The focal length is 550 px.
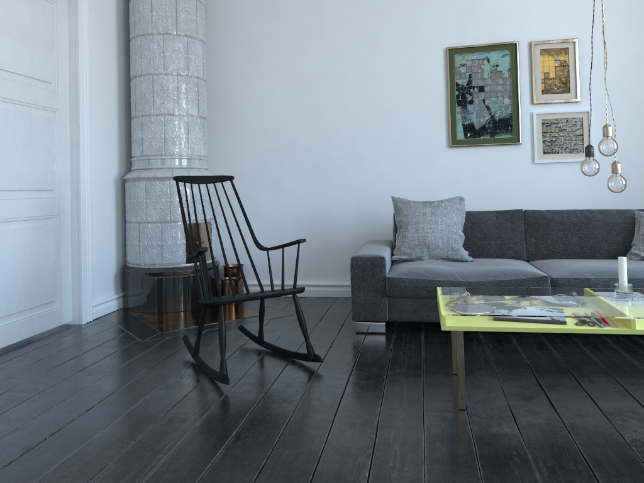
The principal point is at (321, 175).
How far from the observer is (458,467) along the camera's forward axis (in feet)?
5.83

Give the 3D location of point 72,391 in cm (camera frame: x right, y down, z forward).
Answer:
(-115, 99, 255)

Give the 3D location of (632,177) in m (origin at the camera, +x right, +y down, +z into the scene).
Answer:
(2.38, 0.02, 4.24)

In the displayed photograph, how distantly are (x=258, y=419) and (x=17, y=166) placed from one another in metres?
2.25

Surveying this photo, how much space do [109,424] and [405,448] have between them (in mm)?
1157

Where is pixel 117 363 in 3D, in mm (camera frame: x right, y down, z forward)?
(-1094, 1003, 2960)

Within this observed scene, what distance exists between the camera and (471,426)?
6.83ft

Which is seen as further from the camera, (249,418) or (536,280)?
(536,280)

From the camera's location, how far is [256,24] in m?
4.80

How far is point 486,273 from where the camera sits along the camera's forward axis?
3.37 m

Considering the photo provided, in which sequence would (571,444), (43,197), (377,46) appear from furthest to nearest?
1. (377,46)
2. (43,197)
3. (571,444)

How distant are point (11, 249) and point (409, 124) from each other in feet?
9.78

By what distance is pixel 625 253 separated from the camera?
3.82 meters

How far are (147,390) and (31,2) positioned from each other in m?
2.56

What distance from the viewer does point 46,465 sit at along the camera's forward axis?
186 centimetres

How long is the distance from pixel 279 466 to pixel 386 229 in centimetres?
288

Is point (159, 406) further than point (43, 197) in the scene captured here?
No

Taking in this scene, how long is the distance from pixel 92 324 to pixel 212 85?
85.9 inches

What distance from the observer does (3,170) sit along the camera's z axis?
3272mm

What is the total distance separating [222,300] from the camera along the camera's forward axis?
8.57ft

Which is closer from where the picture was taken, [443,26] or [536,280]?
[536,280]

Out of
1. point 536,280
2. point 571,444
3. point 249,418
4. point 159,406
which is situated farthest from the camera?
point 536,280

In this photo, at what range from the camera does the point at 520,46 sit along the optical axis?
14.5 feet
